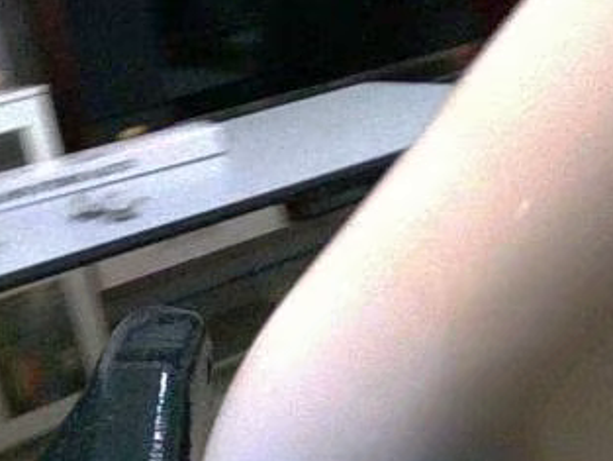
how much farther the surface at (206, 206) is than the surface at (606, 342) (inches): 44.7
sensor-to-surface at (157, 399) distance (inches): 2.8
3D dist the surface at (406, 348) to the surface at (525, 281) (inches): 0.4
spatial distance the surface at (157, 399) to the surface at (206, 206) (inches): 44.8
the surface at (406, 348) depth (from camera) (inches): 2.6
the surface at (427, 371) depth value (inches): 2.6
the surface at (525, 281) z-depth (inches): 2.5
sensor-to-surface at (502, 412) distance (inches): 2.6
